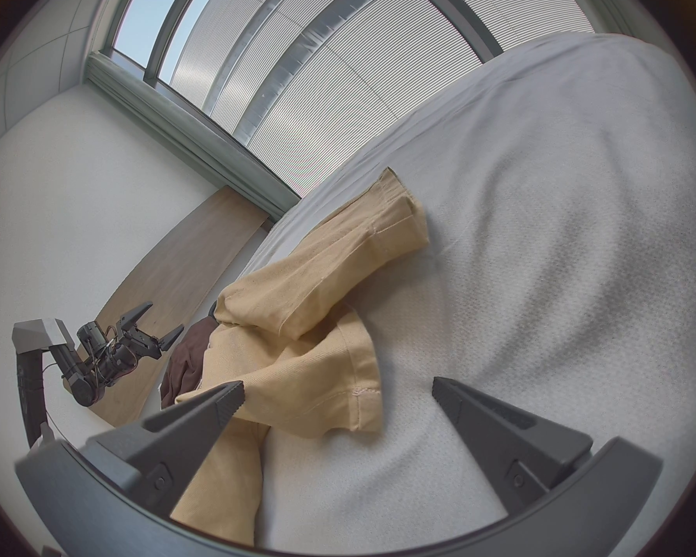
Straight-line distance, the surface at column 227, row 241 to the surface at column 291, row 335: 1.19 metres.
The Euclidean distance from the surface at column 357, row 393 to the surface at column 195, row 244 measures 1.23 metres.
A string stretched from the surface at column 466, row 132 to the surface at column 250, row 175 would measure 1.28 metres.
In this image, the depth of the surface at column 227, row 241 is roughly 1.08 metres.
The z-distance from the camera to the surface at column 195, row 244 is 0.94 metres.
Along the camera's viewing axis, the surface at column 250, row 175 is 1.11 metres out.
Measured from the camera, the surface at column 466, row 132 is 0.18 metres away.
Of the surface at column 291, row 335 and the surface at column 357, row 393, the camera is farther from the surface at column 291, row 335.
